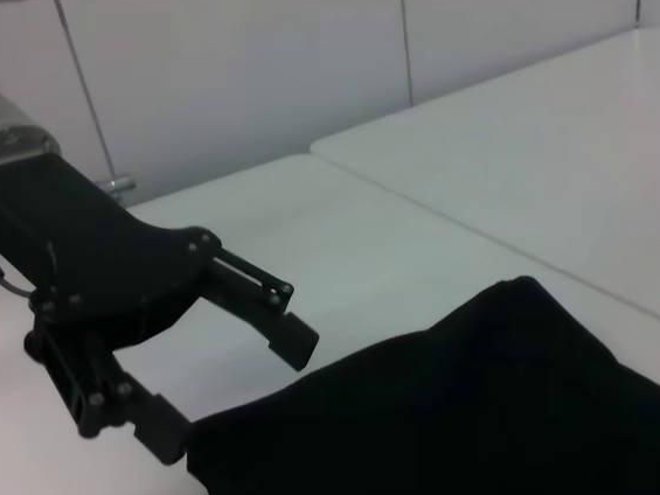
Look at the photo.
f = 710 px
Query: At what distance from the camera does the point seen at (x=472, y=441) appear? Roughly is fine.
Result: 38cm from the camera.
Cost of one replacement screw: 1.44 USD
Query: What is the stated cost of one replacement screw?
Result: 1.44 USD
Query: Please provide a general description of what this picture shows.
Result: A black robotic gripper with two open fingers is positioned beside a piece of black material on a white surface, with a pale panelled wall behind.
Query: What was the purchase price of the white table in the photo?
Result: The photo cannot tell.
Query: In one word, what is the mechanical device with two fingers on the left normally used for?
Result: Gripping
